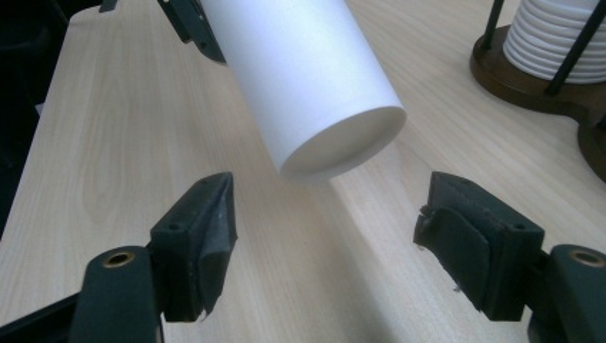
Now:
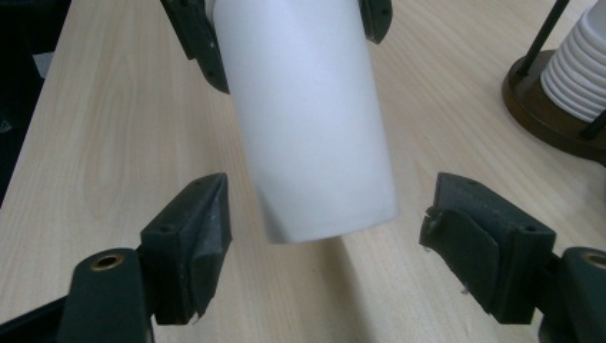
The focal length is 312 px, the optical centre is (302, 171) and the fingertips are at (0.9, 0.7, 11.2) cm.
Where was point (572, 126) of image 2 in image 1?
[537, 86]
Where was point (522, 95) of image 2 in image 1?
[488, 66]
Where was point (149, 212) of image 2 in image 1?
[147, 213]
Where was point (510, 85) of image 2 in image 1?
[477, 59]
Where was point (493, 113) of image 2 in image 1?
[464, 86]
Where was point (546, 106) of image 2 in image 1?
[511, 72]
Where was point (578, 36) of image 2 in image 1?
[526, 2]
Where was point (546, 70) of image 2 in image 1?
[506, 40]
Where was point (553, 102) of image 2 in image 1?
[516, 67]
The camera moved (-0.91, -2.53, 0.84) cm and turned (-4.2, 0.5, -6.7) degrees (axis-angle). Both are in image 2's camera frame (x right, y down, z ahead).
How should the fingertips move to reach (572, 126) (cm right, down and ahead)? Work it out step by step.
Same point in image 1: (537, 86)
Lens distortion: small
Corrected for the turn = (537, 86) rotated by (4.2, -0.5, 6.7) degrees = (547, 90)
Disparity in y = 90 - 126 = -36 px
Pixels from centre = 90 - 171 = -81 px
Depth = (focal length × move down - pixels from centre × move ahead) / disparity = (312 × (-2.53) - (-81) × 0.84) / (-36) = (-789.36 - (-68.04)) / (-36) = -721.32 / (-36) = 20.0 cm
Right of the camera ≈ 17.5 cm
Down from the camera ≈ -2.9 cm
From the fingertips = (right, down, depth) - fingertips = (17.5, -2.9, 20.0) - (0.9, 0.7, 11.2) = (16.6, -3.6, 8.8) cm
Between the fingers? no
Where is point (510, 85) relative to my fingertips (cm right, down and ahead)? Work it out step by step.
Same point in image 1: (477, 59)
Lens distortion: small
Corrected for the turn = (477, 59) rotated by (4.2, -0.5, 6.7) degrees = (492, 55)
Disparity in y = 55 - 85 = -30 px
Pixels from centre = 55 - 171 = -116 px
Depth = (focal length × move down - pixels from centre × move ahead) / disparity = (312 × (-2.53) - (-116) × 0.84) / (-30) = (-789.36 - (-97.44)) / (-30) = -691.92 / (-30) = 23.1 cm
Right of the camera ≈ 15.6 cm
Down from the camera ≈ -6.5 cm
From the fingertips = (right, down, depth) - fingertips = (15.6, -6.5, 23.1) - (0.9, 0.7, 11.2) = (14.7, -7.2, 11.9) cm
Between the fingers? no
